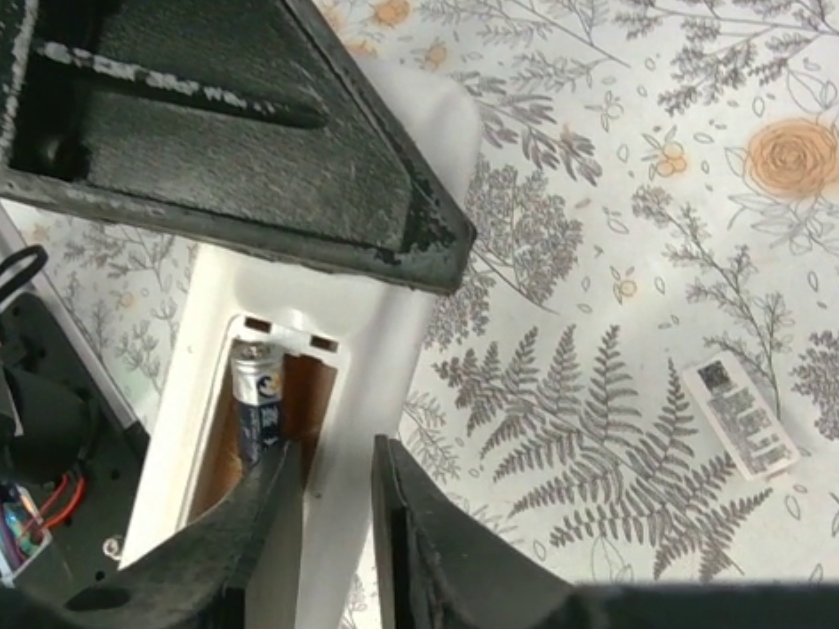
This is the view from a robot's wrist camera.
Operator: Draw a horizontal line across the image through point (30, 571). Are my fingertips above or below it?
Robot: In the image, the fingertips are above point (30, 571).
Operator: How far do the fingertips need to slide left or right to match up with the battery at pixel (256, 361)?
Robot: Roughly 1.5 centimetres to the left.
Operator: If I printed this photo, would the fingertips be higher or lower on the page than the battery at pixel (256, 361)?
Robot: In the photo, the fingertips appear lower than the battery at pixel (256, 361).
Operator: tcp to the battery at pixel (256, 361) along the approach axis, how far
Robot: It's 1.3 centimetres.
